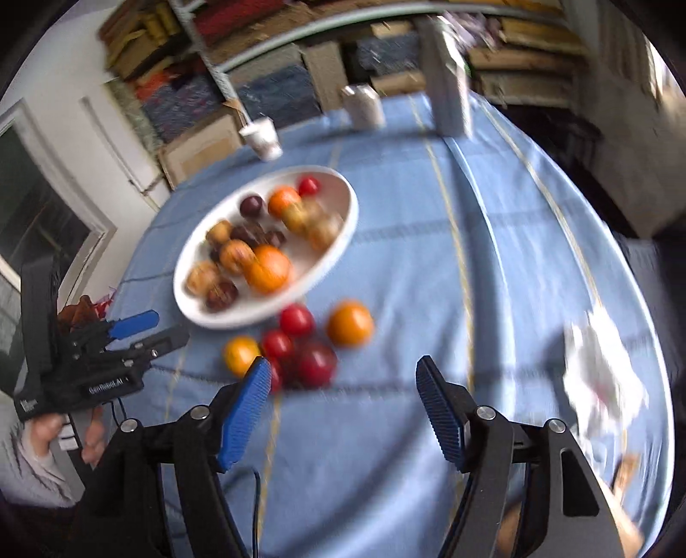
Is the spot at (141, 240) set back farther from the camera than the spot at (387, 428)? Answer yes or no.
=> Yes
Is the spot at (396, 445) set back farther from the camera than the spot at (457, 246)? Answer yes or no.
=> No
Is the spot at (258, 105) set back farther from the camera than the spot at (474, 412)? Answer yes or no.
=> Yes
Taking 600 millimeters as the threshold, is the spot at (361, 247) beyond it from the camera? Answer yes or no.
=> No
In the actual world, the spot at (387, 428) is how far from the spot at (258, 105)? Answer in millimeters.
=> Approximately 1501 millimeters
